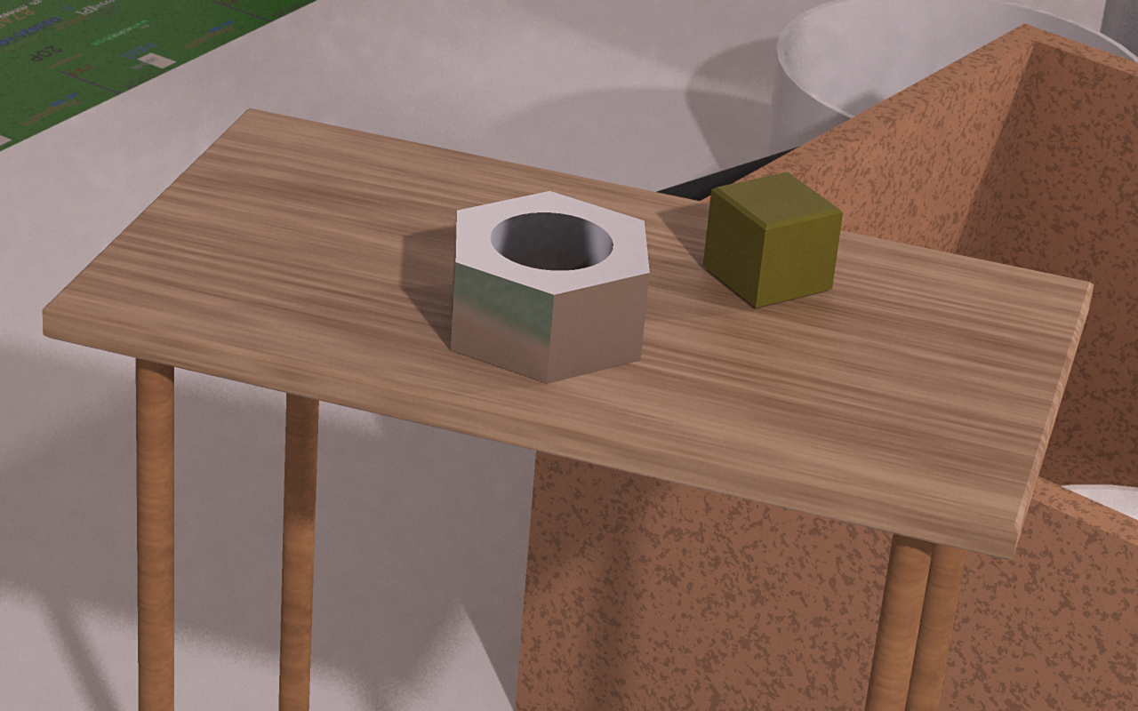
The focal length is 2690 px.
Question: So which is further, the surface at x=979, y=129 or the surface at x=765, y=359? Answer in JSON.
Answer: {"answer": "surface at x=979, y=129"}

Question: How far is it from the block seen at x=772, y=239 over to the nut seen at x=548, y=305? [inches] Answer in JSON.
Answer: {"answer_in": 2.3}

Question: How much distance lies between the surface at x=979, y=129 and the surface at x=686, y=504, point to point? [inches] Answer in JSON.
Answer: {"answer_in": 10.2}

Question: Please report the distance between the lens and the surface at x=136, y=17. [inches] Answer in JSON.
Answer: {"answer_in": 133.3}

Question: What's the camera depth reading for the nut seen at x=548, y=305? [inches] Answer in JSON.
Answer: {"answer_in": 20.7}

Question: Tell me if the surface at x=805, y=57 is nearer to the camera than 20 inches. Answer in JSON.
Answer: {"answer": false}

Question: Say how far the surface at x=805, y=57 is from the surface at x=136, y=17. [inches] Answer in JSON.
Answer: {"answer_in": 88.6}

